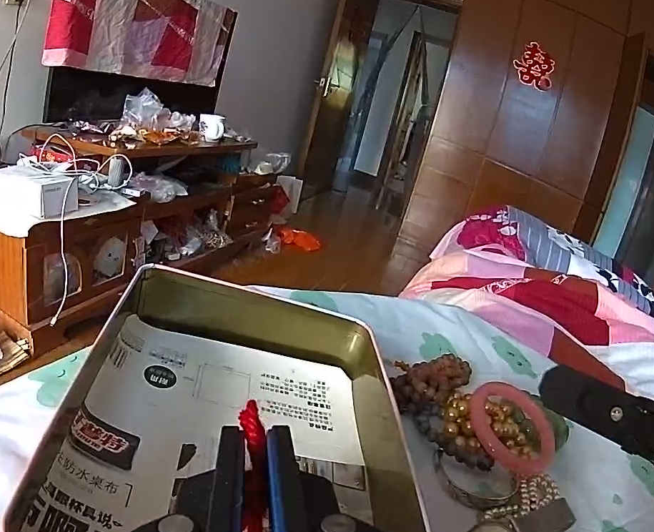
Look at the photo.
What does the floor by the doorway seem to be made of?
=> Shiny brown wood
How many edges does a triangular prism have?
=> Nine
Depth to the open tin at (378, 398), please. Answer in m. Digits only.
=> 0.23
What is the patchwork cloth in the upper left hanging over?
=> A dark TV screen
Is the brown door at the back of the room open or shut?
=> Open
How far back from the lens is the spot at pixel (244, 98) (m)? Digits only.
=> 2.24
